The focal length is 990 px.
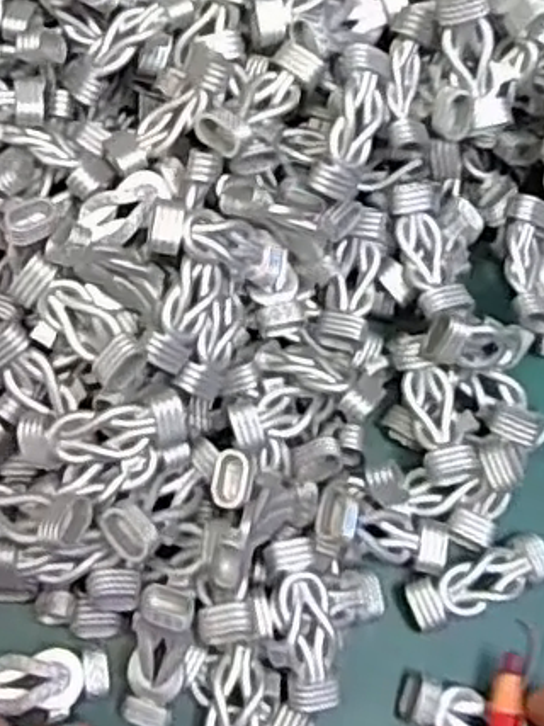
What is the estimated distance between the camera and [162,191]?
284 millimetres

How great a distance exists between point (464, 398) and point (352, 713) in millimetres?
100

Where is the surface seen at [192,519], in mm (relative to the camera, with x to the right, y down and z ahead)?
(-23, 44, 287)

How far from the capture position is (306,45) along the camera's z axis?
291mm

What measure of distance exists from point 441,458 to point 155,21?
0.157 m

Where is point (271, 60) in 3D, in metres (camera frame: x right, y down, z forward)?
(0.000, -0.091, 0.293)

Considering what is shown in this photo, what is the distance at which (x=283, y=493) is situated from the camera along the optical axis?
0.948 ft

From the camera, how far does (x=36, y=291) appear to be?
274 mm

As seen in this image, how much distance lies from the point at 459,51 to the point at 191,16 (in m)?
0.083

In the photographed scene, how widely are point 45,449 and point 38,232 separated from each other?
60 mm

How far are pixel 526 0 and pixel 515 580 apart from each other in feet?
0.559

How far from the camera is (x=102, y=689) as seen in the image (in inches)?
11.40

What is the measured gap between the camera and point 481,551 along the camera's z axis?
1.031ft

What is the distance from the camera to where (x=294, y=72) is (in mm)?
288

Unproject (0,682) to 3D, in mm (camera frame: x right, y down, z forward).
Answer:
(-77, 89, 285)

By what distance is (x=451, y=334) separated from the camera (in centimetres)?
30.1

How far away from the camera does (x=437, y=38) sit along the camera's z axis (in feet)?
0.992

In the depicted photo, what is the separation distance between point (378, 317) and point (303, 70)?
0.285ft
